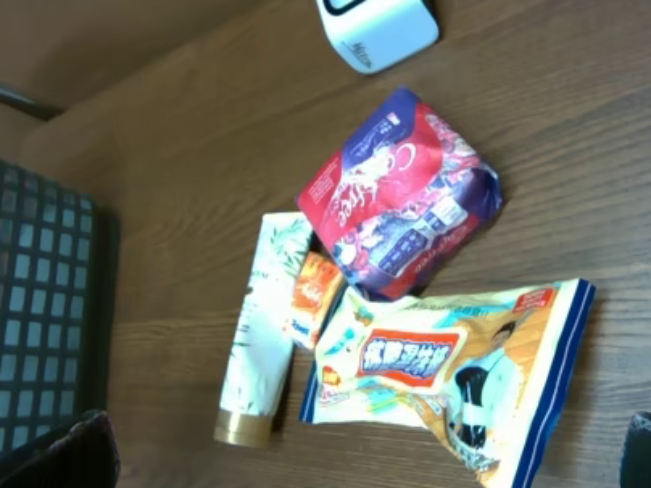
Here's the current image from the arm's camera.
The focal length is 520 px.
Q: Please tell me the depth of the spot at (229, 277) as seen from the camera. Reply in plain English.
A: The camera is 56.1 cm from the spot at (229, 277).
Q: From the spot at (617, 339), how far is the spot at (572, 390)? Reply in plain English.
A: approx 4.4 cm
Q: the depth at the spot at (617, 86)? Reply in plain English.
A: Close to 34.9 cm.
Q: Does the gap between the lens and the spot at (572, 390) exceed 23 cm? Answer yes or no.
A: Yes.
Q: Depth of the spot at (203, 198) from the viewer? Reply in plain English.
A: It's about 62.0 cm away.
Q: From this vantage point, how far off is the spot at (514, 454)? Reply in plain English.
A: That's 27.4 cm.
